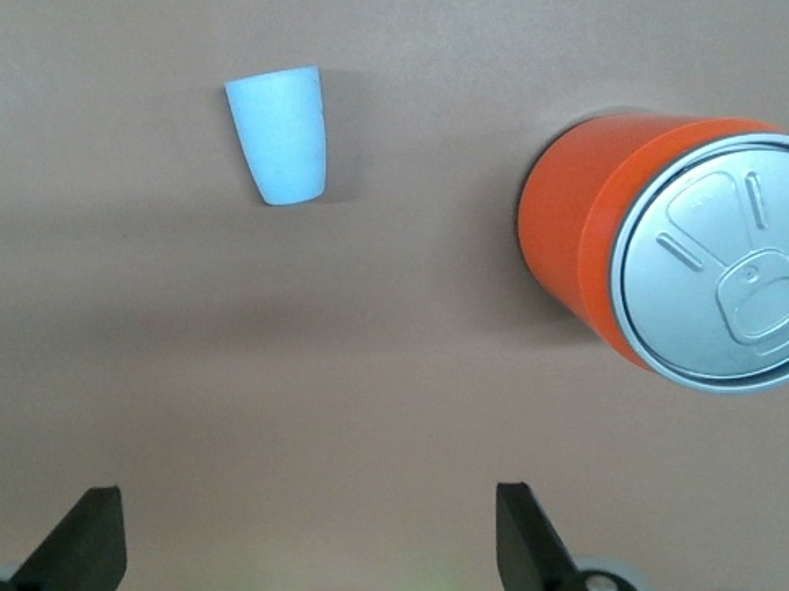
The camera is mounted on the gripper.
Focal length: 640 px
Tip to tip, the cup at pixel (277, 105) measures about 107 millimetres.
Width-wise, the cup at pixel (277, 105) comes in at 69 millimetres.
The z-distance from the camera to the orange can is 377 millimetres.
